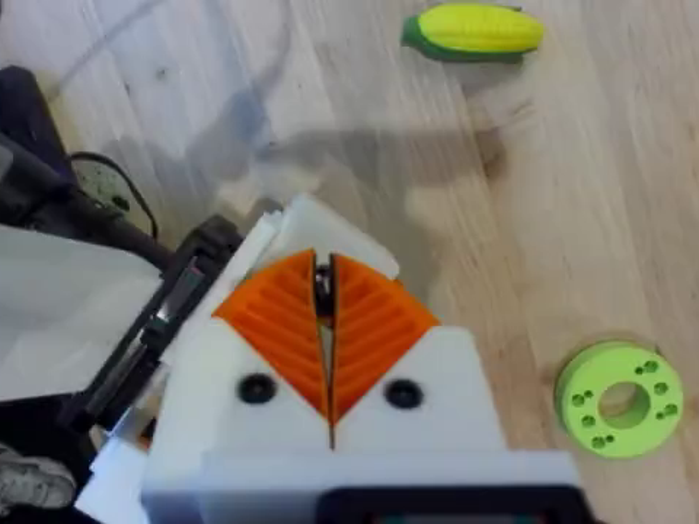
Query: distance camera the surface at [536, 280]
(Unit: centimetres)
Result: 40.7 centimetres
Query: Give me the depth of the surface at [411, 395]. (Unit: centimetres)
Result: 12.5 centimetres
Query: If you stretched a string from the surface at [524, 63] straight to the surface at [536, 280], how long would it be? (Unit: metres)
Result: 0.157 metres
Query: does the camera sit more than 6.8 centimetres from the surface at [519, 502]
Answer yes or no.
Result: Yes
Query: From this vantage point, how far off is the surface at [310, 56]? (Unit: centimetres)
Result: 37.1 centimetres
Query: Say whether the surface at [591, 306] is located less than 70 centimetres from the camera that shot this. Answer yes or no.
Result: Yes
